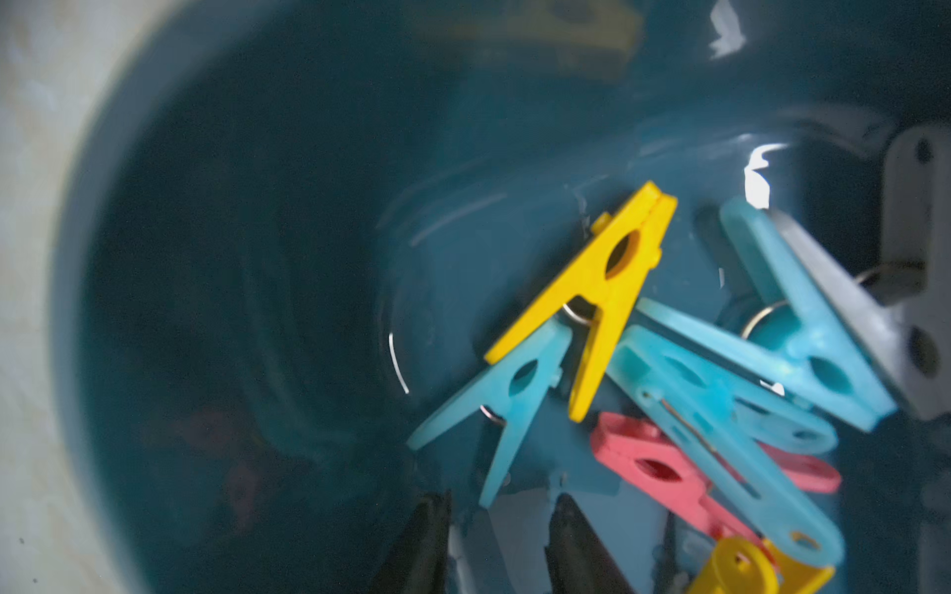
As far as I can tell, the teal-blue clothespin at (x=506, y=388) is 8.9 cm from the camera.
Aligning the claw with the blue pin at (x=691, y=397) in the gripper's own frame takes 4.7 cm to the right and 3.7 cm up.
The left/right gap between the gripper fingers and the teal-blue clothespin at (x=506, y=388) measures 0.6 cm to the right.
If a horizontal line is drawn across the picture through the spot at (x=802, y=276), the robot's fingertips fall below it.
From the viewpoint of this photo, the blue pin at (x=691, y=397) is 7.7 cm away.
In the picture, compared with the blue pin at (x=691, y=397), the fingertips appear lower.
